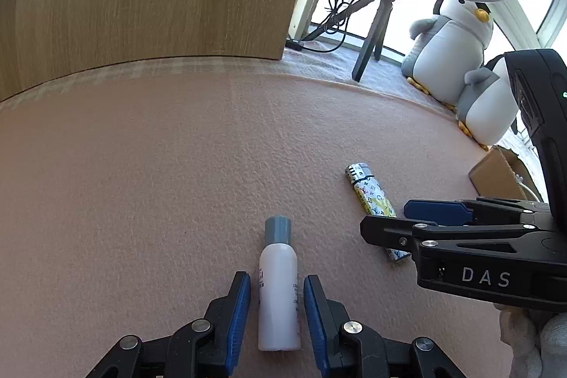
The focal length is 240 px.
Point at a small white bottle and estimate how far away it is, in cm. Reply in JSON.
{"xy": [278, 304], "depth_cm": 11.2}
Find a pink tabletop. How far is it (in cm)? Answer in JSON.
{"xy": [137, 184], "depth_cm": 13.9}
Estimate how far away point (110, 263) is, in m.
0.11
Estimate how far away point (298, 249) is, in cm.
14.5
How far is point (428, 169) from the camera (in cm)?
23.1
